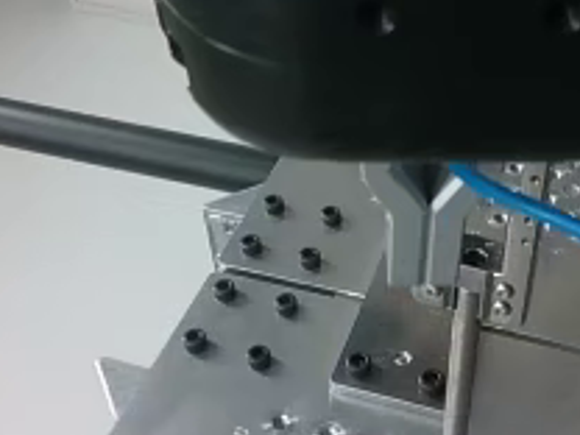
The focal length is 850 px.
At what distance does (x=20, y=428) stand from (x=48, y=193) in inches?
19.21

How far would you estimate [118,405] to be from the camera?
1.182ft

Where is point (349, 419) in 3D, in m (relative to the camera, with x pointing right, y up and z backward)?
(0.024, -0.079, -0.331)

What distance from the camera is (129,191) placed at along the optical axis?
156.4 cm

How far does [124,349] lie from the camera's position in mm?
1314

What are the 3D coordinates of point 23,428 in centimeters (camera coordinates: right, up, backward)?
(-37.4, -29.8, -123.6)

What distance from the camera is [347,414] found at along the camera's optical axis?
0.333 m

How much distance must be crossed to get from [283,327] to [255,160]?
160 millimetres

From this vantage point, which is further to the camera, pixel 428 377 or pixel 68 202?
pixel 68 202

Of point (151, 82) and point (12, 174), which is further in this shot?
point (151, 82)

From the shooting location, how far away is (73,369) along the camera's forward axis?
1.299 metres

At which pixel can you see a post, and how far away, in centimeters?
(455, 402), 26.8 centimeters

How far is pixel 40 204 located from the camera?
5.126 feet

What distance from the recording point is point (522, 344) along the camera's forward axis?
0.349 meters

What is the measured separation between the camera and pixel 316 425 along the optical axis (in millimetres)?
331

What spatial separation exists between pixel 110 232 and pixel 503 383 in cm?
122.5

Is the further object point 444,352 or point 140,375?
point 140,375

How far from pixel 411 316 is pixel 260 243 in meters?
0.086
